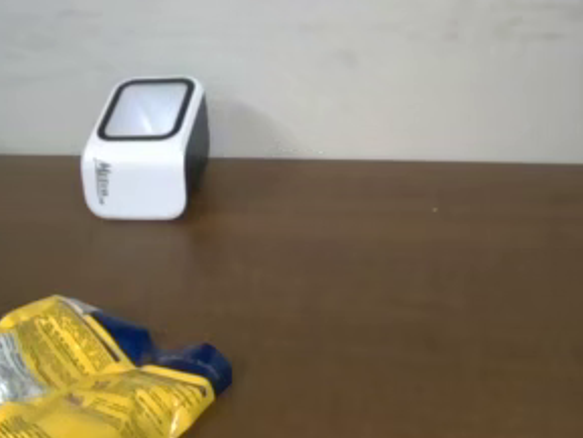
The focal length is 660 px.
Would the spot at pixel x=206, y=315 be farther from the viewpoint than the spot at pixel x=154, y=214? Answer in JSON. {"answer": false}
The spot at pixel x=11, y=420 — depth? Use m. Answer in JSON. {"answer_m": 0.297}
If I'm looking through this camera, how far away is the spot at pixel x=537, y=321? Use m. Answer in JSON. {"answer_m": 0.401}
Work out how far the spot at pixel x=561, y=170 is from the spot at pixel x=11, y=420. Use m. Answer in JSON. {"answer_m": 0.488}
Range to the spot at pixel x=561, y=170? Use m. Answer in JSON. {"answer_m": 0.587}
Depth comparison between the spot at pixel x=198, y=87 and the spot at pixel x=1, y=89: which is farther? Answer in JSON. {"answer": "spot at pixel x=1, y=89"}
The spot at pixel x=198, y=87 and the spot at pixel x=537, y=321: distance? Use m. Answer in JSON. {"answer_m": 0.344}
